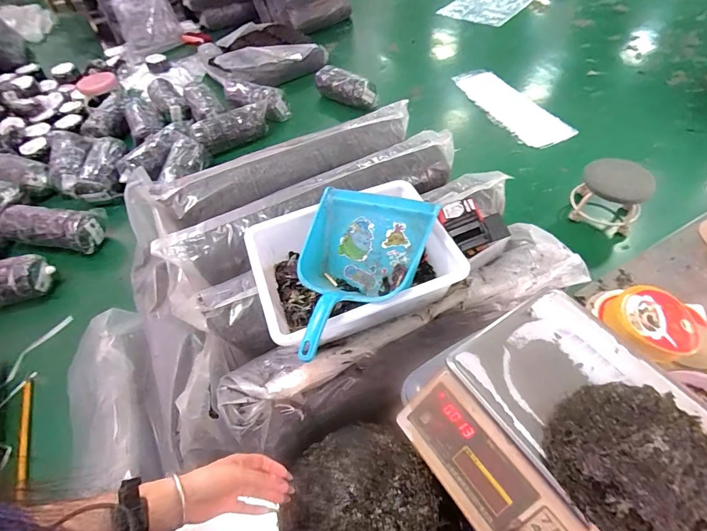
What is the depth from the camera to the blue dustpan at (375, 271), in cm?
68.7
